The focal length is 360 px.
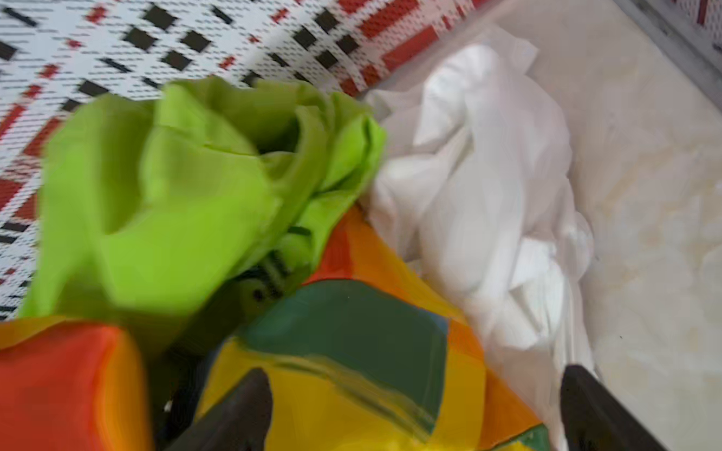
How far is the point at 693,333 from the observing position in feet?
0.59

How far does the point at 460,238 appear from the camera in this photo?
0.679ft

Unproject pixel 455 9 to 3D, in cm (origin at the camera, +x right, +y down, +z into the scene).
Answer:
(10.0, -21.4, 35.5)

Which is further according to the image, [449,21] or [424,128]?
[449,21]

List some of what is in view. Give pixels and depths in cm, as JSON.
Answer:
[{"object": "rainbow cloth", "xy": [353, 402], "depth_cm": 15.2}, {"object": "lime-green cloth", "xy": [162, 204], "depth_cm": 17.2}]

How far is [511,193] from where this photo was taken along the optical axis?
18.4 centimetres

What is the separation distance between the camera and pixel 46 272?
220 mm

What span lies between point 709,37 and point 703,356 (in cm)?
23.5

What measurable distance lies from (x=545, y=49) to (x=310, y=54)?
24.6 centimetres

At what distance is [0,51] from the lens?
13.70 inches

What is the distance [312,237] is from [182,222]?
5.8 cm

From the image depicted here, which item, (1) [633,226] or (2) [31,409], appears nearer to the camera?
(2) [31,409]

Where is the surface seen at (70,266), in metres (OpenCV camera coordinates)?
(-0.139, 0.017, 0.206)

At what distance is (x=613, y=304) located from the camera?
0.681ft

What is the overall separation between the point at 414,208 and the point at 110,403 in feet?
0.54

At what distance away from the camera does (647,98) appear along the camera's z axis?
8.57 inches

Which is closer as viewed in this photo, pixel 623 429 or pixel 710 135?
pixel 623 429

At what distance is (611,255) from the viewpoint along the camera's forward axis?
0.702ft
